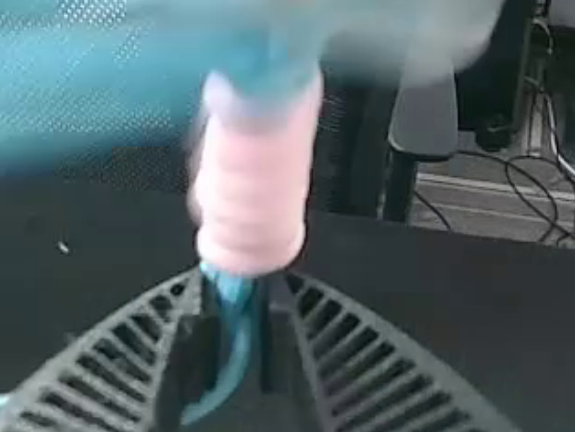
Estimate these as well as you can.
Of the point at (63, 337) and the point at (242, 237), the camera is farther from the point at (63, 337).
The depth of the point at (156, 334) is 11 cm.
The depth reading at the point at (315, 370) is 11 cm.
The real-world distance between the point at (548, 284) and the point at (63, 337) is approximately 25 cm.
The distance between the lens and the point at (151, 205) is 50 cm.
